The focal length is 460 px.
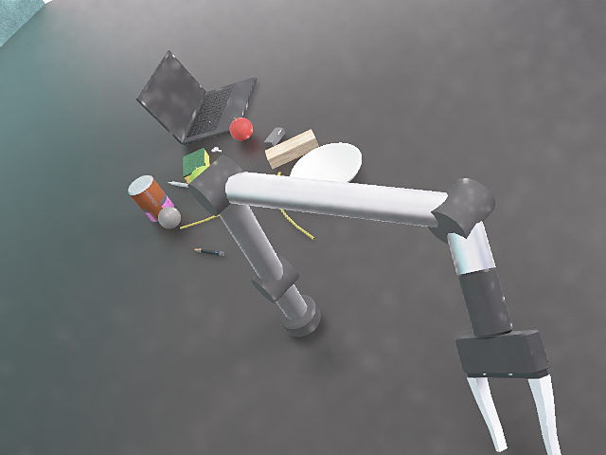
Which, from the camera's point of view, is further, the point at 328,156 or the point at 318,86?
the point at 318,86

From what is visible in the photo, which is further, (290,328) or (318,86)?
(318,86)

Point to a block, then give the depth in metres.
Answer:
(275, 137), 1.275 metres

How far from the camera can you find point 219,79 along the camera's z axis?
1756mm

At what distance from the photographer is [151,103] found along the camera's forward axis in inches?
55.85

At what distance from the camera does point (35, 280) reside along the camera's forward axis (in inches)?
49.73

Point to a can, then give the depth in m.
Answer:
[149, 196], 1.176 m

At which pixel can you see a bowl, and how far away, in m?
[329, 163], 1.126 m

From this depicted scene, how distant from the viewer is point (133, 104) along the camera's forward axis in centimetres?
190.4

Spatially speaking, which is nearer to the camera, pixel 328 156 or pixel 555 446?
pixel 555 446

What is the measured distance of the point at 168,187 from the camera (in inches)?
52.91

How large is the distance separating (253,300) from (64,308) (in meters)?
0.533

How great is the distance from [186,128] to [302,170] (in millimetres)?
584

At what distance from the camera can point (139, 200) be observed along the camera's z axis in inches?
46.36

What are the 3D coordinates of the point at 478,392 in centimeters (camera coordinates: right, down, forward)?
(19.9, 18.8, 52.7)

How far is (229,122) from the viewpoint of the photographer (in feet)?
4.767

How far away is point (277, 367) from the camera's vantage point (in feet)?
2.603

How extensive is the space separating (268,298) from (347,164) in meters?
0.463

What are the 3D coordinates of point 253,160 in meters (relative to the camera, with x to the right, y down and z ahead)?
(-0.139, -0.185, 1.273)

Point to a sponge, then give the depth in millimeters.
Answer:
[193,162], 1317 millimeters

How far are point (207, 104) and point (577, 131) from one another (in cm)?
113.7
